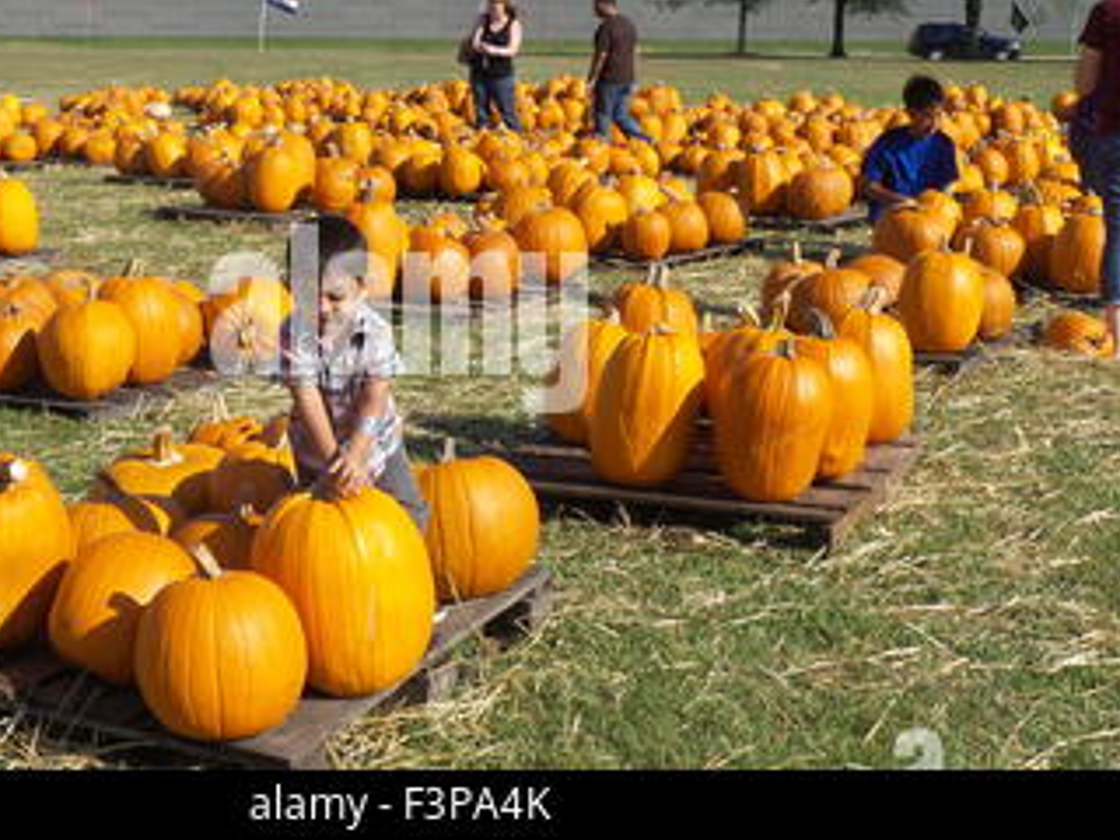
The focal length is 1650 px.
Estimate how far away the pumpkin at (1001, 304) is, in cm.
846.1
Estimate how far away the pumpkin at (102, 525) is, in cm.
446.1
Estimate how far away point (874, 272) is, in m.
8.13
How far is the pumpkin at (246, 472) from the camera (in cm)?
471.9
